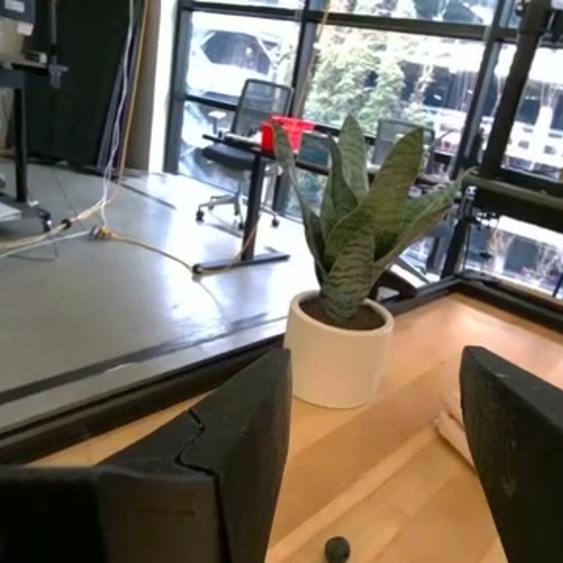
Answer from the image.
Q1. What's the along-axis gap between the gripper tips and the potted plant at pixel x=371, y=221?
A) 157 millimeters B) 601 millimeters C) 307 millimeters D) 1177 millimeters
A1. C

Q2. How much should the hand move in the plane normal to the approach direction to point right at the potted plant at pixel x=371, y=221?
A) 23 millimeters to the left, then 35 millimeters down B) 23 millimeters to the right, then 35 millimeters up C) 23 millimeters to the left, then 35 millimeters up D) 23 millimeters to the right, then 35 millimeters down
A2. D

